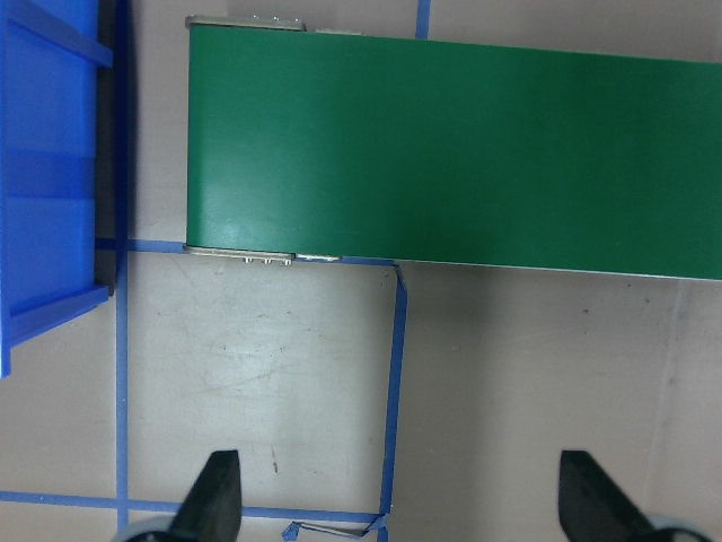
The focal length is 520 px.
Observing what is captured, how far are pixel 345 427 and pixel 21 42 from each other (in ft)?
1.22

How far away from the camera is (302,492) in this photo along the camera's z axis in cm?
47.8

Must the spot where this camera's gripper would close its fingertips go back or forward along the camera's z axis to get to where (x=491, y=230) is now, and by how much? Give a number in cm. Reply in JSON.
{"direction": "forward", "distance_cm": 21.3}

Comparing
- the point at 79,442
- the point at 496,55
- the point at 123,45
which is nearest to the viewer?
the point at 496,55

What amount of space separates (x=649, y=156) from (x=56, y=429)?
0.53 metres

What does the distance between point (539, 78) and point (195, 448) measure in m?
0.41

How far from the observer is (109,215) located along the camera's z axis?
0.44 m

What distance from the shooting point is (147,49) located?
41.9 centimetres

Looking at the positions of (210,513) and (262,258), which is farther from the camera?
(262,258)

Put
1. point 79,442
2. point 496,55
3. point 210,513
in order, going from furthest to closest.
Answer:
point 79,442
point 496,55
point 210,513

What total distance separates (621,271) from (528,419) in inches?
6.51

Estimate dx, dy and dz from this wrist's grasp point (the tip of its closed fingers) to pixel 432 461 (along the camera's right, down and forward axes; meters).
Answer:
(0.050, 0.113, 0.314)

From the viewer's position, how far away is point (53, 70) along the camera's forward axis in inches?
13.96

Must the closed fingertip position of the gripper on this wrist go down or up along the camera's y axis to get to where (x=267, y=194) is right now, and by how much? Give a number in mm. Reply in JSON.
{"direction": "up", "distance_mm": 113}

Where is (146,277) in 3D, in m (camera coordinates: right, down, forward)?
(-0.186, 0.003, 0.447)

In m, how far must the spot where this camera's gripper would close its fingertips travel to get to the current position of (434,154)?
0.25

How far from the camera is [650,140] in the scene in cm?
36.7

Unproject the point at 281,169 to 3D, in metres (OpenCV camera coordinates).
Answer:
(-0.058, -0.073, 0.368)

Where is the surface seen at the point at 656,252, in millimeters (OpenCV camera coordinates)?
(210, -15, 376)

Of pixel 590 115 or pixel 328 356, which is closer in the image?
pixel 590 115

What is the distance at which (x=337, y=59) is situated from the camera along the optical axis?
1.169ft

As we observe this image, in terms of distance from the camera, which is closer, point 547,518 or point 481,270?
point 481,270

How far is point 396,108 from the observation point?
0.36 meters

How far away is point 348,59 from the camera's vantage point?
0.36m

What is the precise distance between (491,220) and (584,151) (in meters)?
0.08

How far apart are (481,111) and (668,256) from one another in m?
0.17

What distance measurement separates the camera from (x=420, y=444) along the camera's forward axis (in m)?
0.47
